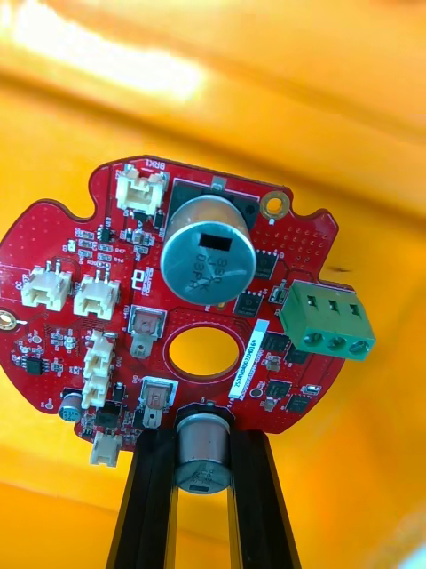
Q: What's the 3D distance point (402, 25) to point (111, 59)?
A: around 0.103 m
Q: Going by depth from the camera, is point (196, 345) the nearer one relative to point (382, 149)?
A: no
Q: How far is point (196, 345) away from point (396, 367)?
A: around 0.102 m
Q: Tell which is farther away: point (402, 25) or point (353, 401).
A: point (353, 401)
